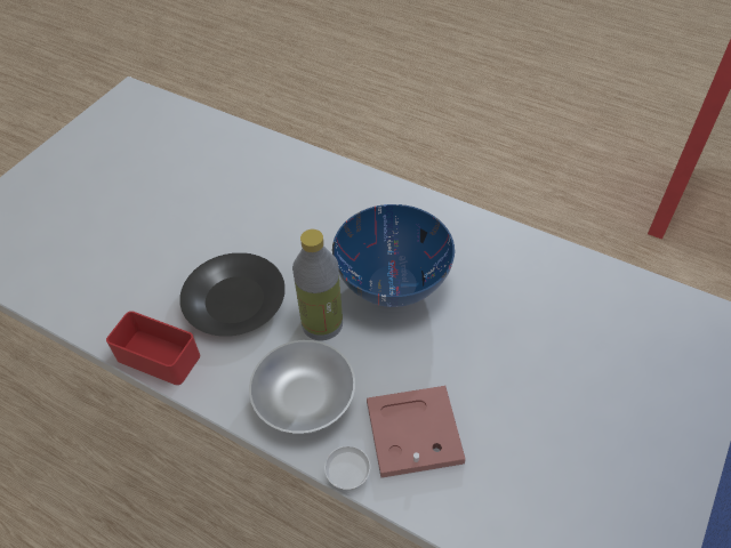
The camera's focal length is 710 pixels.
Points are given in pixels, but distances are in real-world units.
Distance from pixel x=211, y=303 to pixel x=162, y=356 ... 4.5 in
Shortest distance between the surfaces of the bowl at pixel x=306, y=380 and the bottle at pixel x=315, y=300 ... 0.9 in
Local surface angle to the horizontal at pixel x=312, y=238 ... 0 degrees
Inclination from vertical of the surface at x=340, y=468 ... 90 degrees
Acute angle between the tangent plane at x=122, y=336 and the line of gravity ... 0 degrees
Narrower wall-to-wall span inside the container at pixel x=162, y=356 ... 2.2 in
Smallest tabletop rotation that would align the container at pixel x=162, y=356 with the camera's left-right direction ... 23 degrees
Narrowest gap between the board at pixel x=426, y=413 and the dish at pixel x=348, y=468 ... 0.4 in
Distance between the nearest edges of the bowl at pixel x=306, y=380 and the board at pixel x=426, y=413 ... 0.9 in
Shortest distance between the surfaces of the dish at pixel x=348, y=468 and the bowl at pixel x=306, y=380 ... 1.2 in
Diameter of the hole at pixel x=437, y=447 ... 0.5 in
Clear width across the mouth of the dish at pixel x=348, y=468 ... 2.2 in
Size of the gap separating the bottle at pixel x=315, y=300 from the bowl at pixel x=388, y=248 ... 0.3 in
